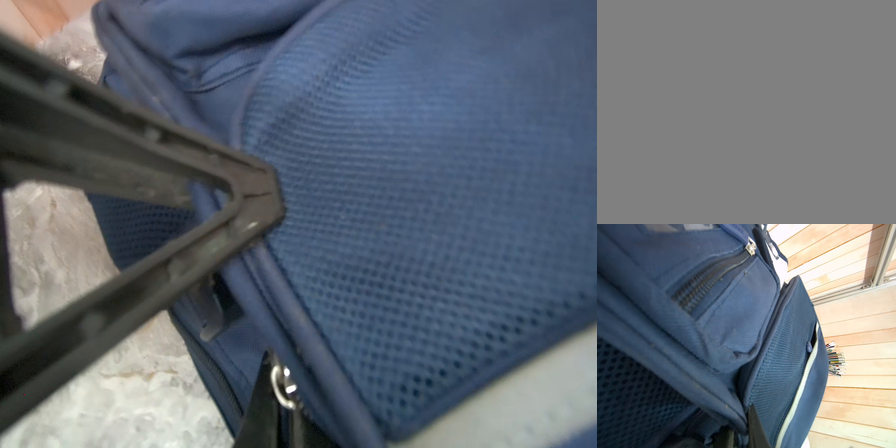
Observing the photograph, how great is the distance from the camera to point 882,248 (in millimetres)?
484

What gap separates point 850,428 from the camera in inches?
22.30

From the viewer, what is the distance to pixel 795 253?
1.709 feet

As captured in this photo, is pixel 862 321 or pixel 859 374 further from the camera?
pixel 862 321

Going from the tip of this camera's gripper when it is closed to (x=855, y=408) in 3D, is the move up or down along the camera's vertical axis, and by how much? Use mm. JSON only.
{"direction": "down", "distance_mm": 252}

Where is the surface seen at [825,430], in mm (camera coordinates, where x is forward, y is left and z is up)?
(607, -375, -425)

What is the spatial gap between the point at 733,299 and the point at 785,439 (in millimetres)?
156

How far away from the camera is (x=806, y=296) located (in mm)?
221

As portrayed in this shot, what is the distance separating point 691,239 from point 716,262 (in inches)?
0.67

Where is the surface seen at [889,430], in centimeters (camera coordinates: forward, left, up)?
(51.1, -56.2, -34.7)

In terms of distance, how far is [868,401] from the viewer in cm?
56.3

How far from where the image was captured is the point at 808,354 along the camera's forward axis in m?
0.203

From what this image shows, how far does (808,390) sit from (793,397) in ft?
0.144

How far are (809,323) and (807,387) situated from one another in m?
0.098

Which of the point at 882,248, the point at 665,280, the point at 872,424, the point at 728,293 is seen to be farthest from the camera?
the point at 872,424

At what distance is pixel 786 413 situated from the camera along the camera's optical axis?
0.481 feet

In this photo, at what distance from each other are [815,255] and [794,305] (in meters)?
0.496

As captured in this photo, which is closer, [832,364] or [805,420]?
[805,420]

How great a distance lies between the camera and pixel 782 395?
13.8 centimetres

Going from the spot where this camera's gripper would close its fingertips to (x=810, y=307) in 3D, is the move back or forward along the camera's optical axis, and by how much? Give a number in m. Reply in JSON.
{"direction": "forward", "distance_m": 0.140}

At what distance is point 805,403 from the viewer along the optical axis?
0.181m

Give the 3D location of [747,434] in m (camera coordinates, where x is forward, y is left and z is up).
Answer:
(0.076, 0.000, -0.057)

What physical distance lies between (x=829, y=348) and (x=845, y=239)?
1.234 feet

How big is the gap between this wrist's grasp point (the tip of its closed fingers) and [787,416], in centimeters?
8.1

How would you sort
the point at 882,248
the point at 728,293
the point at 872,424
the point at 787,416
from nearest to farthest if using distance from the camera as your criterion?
the point at 728,293, the point at 787,416, the point at 882,248, the point at 872,424

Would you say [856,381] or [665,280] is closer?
[665,280]

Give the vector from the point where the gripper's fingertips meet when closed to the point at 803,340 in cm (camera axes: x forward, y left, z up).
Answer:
(10.0, -9.0, 4.7)
